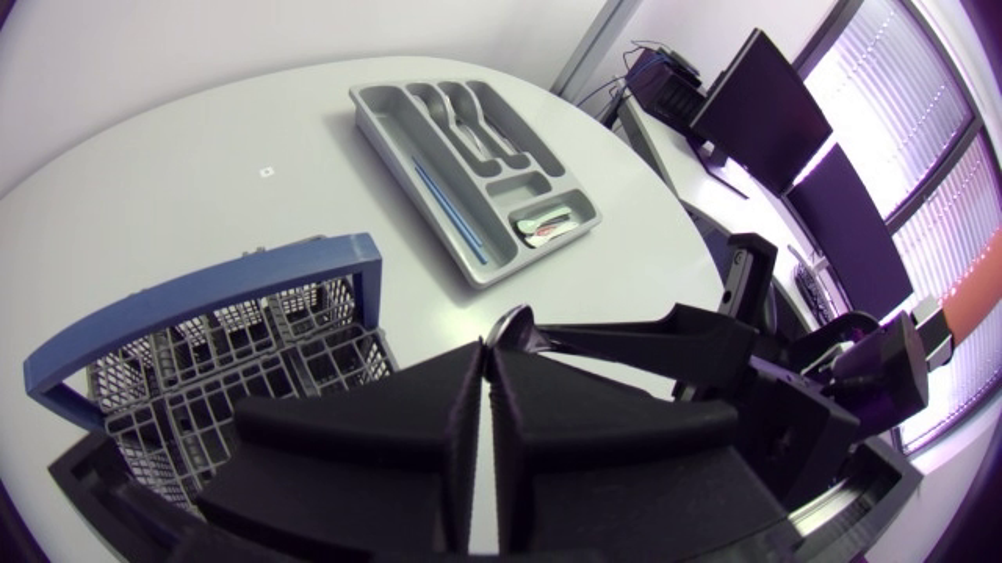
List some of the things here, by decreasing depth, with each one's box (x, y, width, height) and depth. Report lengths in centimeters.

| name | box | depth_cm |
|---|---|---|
| black desktop computer | [629, 48, 77, 88] | 103.5 |
| gray cutlery tray | [349, 80, 252, 208] | 50.7 |

